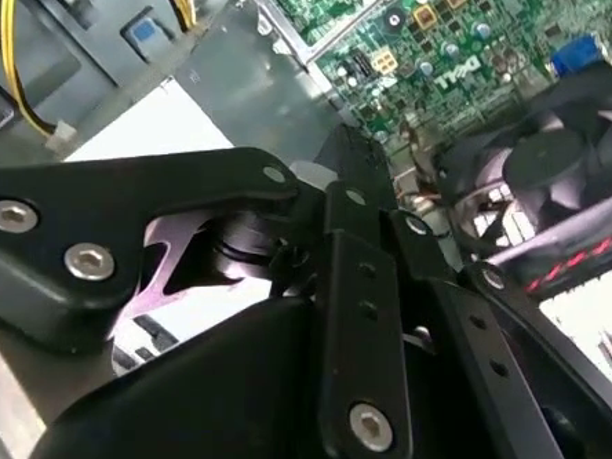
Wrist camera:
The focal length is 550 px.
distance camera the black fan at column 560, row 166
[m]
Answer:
~0.216 m
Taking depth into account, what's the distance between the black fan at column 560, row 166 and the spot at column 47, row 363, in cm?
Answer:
~20.3 cm
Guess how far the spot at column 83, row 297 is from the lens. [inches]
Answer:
~2.7 in
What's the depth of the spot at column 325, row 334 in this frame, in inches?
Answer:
~3.0 in
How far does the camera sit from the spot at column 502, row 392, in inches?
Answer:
~3.1 in
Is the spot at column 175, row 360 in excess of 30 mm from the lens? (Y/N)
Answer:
Y
